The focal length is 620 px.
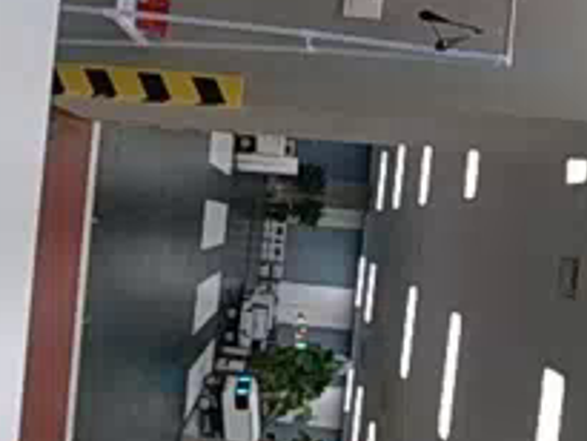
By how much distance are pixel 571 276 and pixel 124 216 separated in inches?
106.96

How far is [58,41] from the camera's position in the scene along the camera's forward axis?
2010 millimetres

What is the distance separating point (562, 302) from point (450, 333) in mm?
2534

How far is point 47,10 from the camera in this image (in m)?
0.496

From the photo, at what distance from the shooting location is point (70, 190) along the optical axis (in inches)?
109.32

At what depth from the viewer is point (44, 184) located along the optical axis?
2.486 meters

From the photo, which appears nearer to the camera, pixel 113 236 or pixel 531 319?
pixel 113 236

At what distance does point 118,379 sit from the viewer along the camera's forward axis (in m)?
3.891

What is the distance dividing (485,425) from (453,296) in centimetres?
166.2

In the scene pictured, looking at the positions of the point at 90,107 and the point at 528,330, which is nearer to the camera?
the point at 90,107

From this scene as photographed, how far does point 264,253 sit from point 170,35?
418.65 inches

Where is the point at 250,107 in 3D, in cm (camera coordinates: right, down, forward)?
(-15.4, -38.8, 213.7)

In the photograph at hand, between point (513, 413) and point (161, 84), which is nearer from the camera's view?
point (161, 84)

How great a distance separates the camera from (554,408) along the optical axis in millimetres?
3921

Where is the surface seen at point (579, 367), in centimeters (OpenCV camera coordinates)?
(162.3, 84.9, 375.1)

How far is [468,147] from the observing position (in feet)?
8.869

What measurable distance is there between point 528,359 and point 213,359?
4790mm

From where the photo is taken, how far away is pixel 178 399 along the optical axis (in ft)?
20.114

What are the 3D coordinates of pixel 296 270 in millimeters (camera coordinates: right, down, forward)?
(16, 1006, 12526)

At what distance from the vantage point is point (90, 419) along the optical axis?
133.87 inches

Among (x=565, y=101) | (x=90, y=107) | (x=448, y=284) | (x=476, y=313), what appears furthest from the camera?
(x=448, y=284)

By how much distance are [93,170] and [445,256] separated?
498.1cm

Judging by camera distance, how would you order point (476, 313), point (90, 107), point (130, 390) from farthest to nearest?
1. point (476, 313)
2. point (130, 390)
3. point (90, 107)
